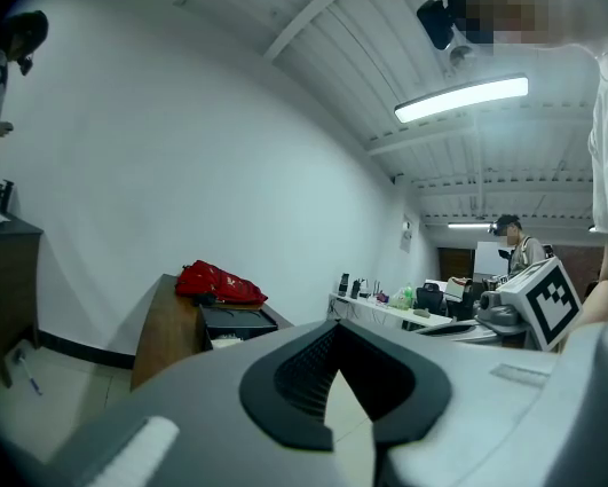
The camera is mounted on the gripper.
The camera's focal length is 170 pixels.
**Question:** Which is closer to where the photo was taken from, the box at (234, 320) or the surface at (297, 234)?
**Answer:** the box at (234, 320)

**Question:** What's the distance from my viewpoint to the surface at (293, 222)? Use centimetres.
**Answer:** 153.6 centimetres

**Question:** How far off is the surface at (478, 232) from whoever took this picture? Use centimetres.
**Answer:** 330.8 centimetres

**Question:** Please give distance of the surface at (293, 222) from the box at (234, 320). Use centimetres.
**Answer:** 110.5 centimetres

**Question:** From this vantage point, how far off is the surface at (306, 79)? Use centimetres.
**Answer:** 145.1 centimetres

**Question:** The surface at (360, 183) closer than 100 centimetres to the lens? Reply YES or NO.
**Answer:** NO

